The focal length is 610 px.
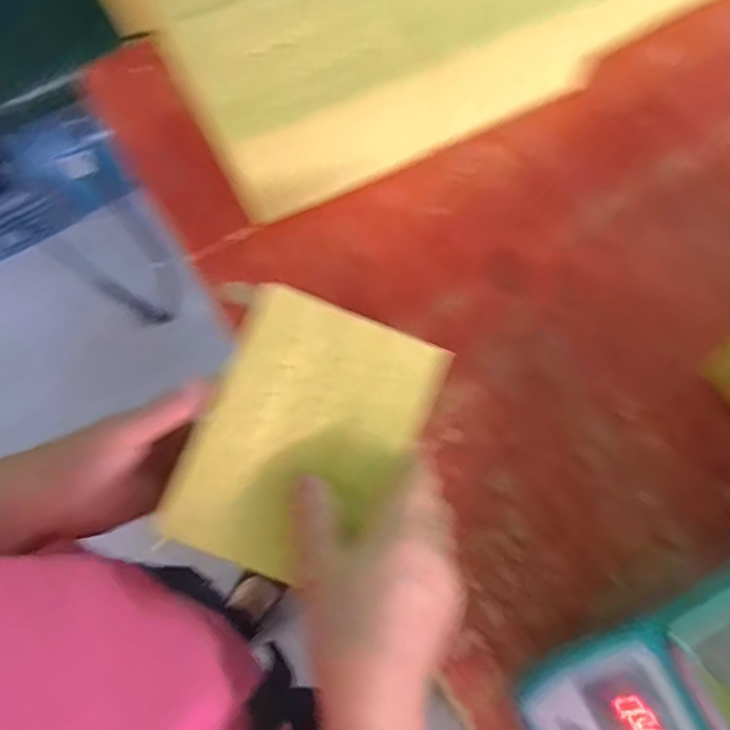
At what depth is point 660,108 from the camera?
1.848 ft

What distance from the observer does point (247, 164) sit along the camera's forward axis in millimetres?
448

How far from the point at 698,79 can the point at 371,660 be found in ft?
1.94

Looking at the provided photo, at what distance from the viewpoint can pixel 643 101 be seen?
0.56m

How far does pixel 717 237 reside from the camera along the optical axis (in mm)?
520

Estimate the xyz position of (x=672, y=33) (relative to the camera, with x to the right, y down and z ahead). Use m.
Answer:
(0.297, -0.320, 0.585)

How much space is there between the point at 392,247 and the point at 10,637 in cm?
37.0

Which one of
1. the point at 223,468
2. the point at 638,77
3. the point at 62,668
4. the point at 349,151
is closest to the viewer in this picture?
the point at 62,668

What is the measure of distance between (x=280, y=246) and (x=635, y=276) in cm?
29.3

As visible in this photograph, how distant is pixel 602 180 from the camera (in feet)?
1.74

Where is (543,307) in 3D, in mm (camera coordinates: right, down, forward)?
(146, -47, 494)

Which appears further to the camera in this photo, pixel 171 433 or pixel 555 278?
pixel 555 278

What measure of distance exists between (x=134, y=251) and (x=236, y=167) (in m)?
1.32

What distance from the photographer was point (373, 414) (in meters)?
0.37

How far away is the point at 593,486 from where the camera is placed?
0.47 meters

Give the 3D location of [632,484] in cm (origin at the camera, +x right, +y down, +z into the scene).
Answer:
(20.4, 9.1, 46.4)

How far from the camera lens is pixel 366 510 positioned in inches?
13.45

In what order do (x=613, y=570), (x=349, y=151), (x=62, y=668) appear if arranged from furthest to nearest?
1. (x=349, y=151)
2. (x=613, y=570)
3. (x=62, y=668)

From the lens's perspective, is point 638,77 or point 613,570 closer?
point 613,570

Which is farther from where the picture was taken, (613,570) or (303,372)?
(613,570)

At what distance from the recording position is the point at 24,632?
9.83 inches

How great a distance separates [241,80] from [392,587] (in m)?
0.36

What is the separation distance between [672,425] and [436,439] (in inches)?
7.16
